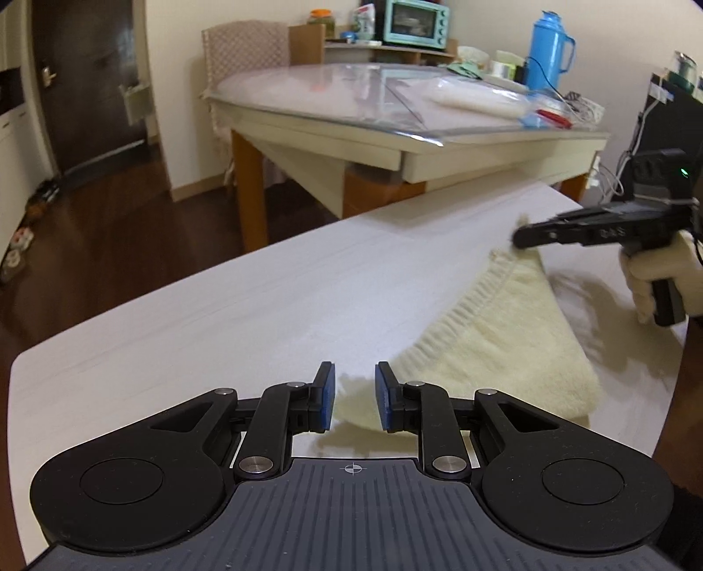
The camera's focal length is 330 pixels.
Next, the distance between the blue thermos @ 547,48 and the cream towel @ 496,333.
Straight line: 111.8 centimetres.
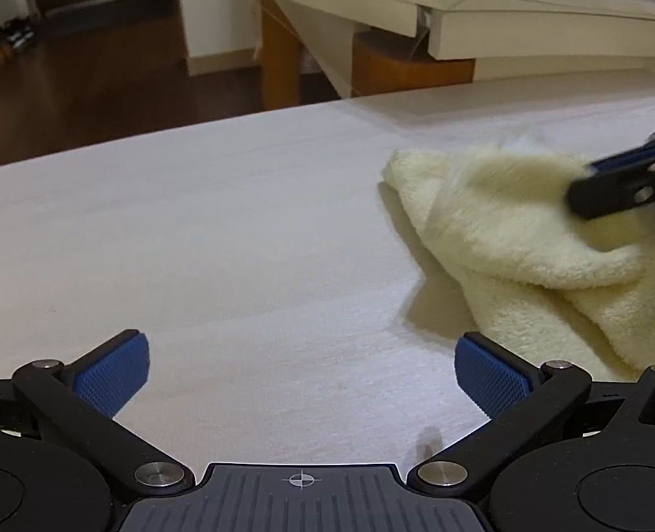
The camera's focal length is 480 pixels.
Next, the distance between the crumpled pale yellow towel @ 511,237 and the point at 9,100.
Straight line: 228.5 centimetres.
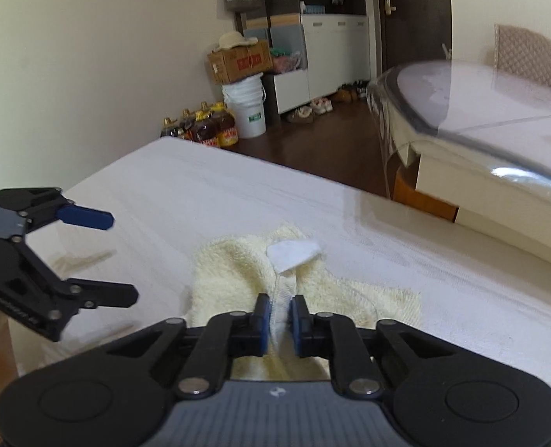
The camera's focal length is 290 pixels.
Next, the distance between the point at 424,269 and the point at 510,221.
Straight line: 11.0 centimetres.
